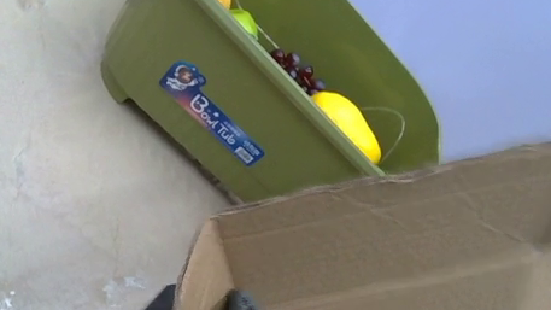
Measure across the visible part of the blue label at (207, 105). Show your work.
Real size ≈ 12.0 cm
Opposite edges: (170, 68), (260, 158)
Apparent size = sqrt((260 - 170)^2 + (158 - 68)^2) = 127 px
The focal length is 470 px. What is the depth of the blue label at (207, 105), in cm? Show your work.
Distance from the camera = focal length * real size / apparent size = 470 * 12.0 / 127 = 44.4 cm
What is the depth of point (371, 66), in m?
0.62
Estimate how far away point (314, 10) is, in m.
0.60
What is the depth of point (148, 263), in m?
0.43
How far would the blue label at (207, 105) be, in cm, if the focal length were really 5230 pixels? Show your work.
Distance from the camera = focal length * real size / apparent size = 5230 * 12.0 / 127 = 494.2 cm
